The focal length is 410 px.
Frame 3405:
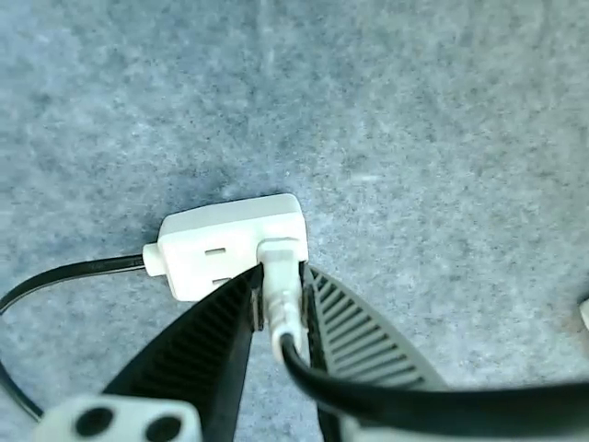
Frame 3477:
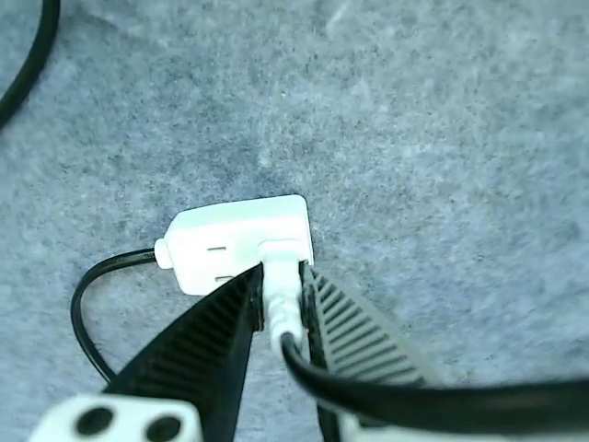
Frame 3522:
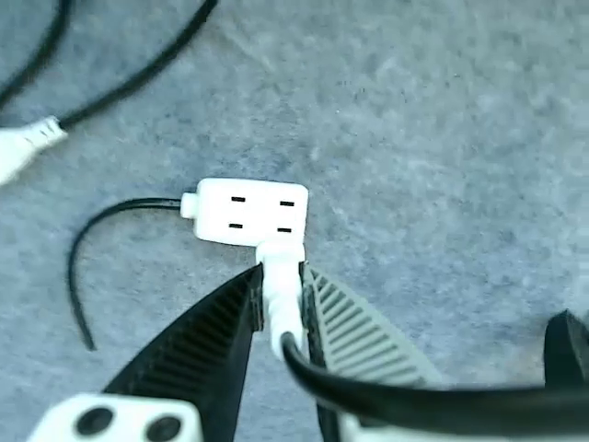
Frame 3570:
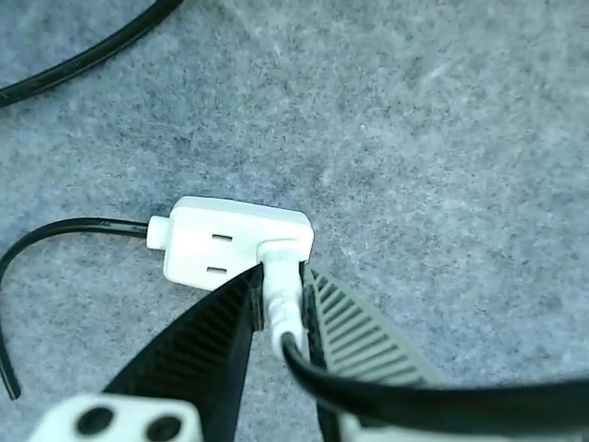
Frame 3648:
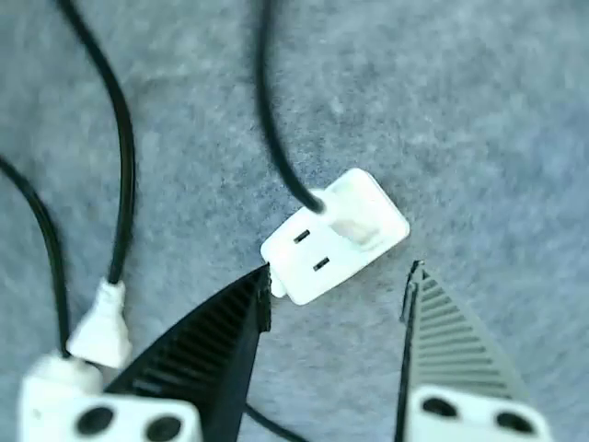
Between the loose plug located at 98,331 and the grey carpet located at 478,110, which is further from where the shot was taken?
It would be the loose plug.

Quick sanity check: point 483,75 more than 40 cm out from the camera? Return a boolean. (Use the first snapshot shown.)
False

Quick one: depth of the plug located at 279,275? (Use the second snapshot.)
It's 12.0 cm away.

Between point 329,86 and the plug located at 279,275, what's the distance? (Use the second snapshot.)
Best guess: 6.1 cm.

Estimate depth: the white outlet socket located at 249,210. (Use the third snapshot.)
18.2 cm.

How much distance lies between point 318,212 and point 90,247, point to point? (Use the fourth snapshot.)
I'd say 8.5 cm.

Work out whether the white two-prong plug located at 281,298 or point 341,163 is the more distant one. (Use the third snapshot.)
Point 341,163 is farther.

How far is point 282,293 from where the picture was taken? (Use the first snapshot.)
11.5 cm from the camera.

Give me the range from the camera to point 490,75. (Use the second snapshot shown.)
Maybe 12.4 cm.

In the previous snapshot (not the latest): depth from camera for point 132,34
It's roughly 12.8 cm from the lens.

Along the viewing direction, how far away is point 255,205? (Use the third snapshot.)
18.2 cm.

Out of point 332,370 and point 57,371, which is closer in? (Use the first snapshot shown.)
Point 332,370 is closer.

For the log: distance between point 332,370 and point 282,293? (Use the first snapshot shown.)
Roughly 3.2 cm.

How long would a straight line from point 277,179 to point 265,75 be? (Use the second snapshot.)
I get 3.6 cm.

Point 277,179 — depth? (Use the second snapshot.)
I'd estimate 14.9 cm.

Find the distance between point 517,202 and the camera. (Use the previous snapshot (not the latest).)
Around 14.9 cm.

